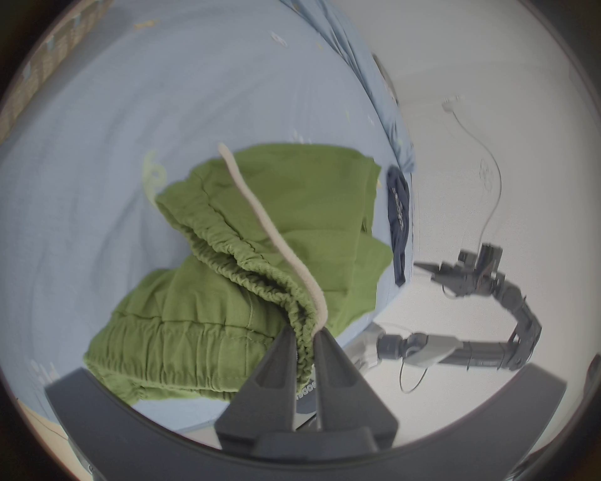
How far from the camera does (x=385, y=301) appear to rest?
0.545 meters

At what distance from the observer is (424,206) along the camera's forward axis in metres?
0.941

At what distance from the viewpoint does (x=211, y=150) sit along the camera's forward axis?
0.135 metres

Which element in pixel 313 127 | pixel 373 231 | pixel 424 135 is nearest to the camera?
pixel 313 127

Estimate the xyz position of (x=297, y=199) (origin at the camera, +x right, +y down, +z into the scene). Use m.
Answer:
(-0.003, -0.048, 0.186)

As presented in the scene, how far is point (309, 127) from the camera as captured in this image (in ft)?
0.780

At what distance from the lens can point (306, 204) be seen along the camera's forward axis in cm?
19.0

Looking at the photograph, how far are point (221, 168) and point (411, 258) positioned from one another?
1107mm

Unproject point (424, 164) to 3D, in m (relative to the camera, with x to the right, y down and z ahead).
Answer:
(0.892, -0.549, 0.929)

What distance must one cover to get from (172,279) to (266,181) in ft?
0.425

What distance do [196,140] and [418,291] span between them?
1.294 m

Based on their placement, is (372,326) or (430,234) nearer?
(372,326)

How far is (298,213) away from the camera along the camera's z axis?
0.183 m

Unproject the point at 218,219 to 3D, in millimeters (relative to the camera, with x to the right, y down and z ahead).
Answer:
(-64, -17, 118)

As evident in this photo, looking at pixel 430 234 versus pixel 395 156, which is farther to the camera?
pixel 430 234

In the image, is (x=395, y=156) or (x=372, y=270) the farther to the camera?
(x=395, y=156)

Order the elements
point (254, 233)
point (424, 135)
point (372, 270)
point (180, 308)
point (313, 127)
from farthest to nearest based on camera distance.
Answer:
point (424, 135) → point (372, 270) → point (313, 127) → point (254, 233) → point (180, 308)

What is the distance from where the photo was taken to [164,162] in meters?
0.106

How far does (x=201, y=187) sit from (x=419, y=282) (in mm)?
1256

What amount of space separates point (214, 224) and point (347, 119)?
1.346 ft

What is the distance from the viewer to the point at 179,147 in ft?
0.374

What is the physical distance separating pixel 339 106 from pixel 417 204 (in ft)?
3.229

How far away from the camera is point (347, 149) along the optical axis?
0.286 m
